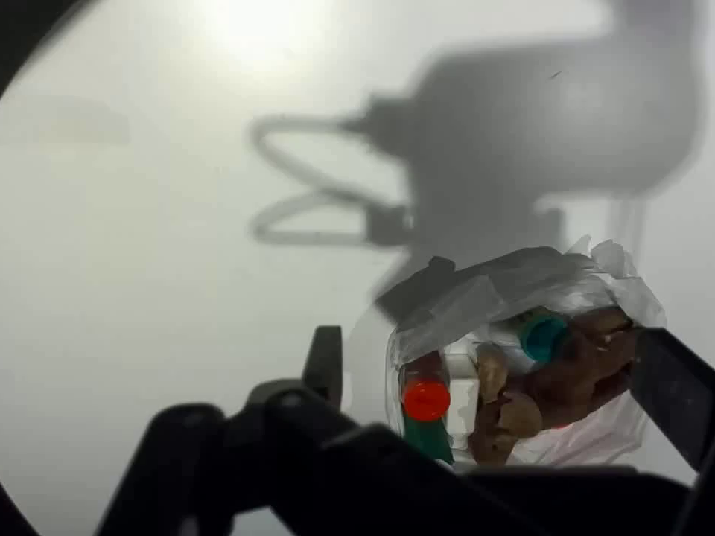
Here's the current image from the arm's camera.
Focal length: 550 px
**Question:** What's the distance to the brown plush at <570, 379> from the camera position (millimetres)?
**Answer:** 516mm.

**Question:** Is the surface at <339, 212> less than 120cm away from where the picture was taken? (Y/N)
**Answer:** Y.

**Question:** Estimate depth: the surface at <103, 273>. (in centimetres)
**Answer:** 55.9cm.

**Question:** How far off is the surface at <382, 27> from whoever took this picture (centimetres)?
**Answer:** 48.3cm.

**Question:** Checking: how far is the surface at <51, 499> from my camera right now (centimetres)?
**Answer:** 66.7cm.

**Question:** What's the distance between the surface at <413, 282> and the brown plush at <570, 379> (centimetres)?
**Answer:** 18.2cm.

